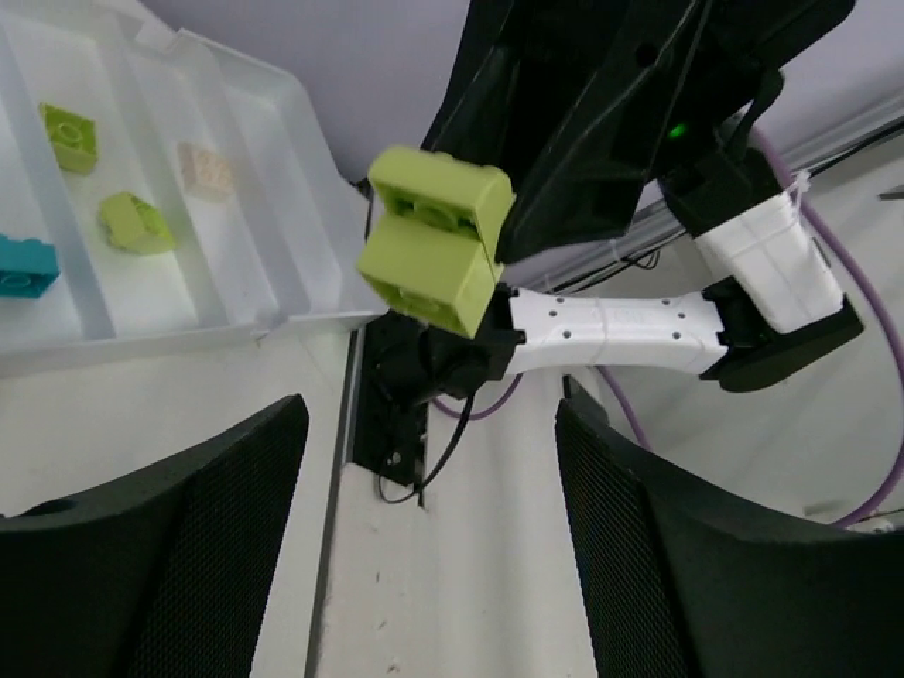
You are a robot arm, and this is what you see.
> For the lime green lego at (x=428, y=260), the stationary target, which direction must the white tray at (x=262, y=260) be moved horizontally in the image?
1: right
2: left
1
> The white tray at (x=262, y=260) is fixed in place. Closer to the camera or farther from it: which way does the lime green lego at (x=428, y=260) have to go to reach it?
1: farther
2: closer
1
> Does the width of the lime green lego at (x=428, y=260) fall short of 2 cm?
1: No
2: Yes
1
